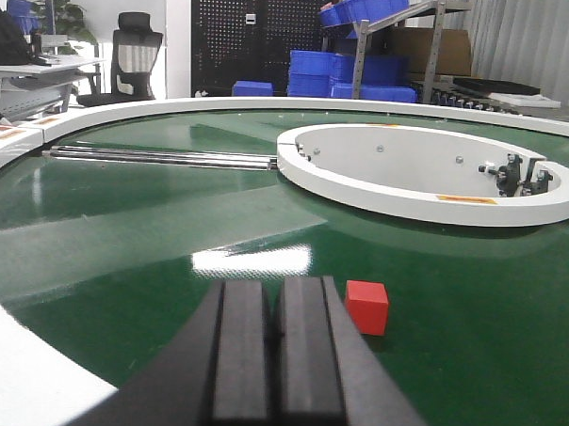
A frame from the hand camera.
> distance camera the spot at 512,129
157.0 cm from the camera.
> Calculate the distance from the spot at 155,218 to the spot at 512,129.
I get 134.4 cm.
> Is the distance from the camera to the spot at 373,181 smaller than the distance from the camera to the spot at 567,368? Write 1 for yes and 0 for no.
0
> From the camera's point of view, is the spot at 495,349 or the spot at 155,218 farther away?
The spot at 155,218 is the more distant one.
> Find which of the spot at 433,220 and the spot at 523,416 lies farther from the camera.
The spot at 433,220 lies farther out.
